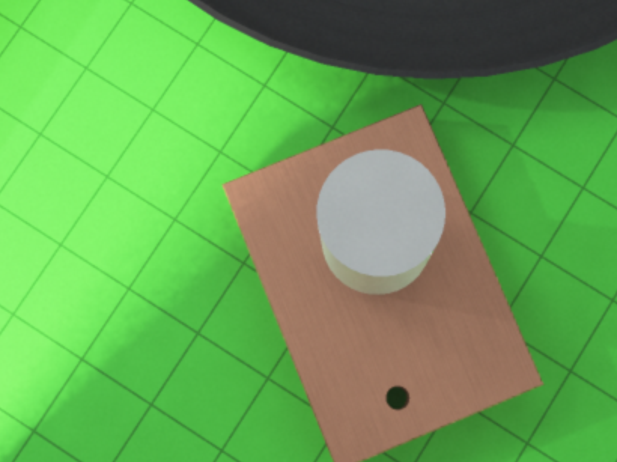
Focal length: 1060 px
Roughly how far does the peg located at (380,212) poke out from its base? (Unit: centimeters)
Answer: 5 centimetres
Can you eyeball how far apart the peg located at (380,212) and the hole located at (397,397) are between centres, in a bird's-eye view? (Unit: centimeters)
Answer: 5 centimetres
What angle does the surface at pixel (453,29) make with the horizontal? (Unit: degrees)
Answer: 27 degrees
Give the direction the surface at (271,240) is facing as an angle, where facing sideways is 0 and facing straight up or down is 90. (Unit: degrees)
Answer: 90 degrees
